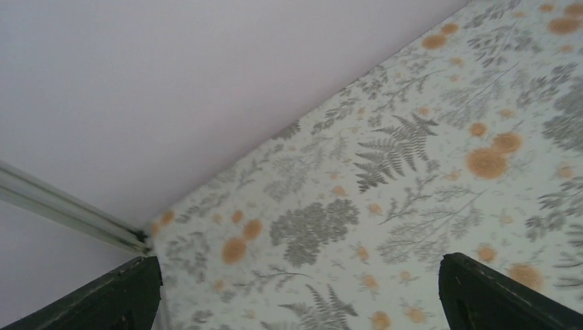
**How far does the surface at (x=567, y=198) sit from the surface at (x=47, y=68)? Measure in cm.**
59.3

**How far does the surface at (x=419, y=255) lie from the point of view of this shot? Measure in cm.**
34.8

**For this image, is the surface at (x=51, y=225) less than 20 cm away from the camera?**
no

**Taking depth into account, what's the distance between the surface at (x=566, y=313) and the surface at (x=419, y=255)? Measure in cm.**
31.7

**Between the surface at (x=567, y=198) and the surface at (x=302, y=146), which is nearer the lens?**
surface at (x=567, y=198)

